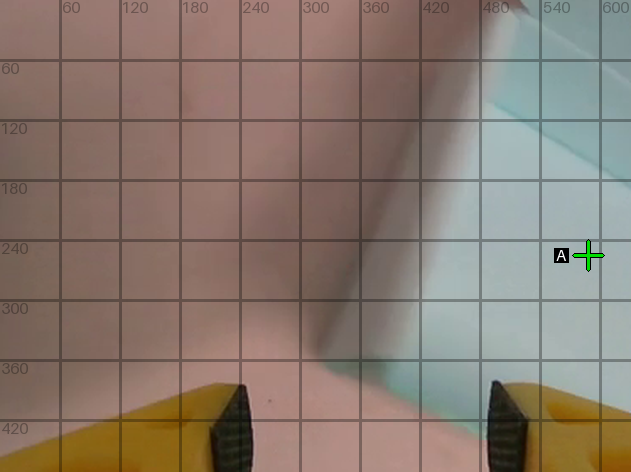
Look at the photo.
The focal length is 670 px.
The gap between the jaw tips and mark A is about 5.7 inches.
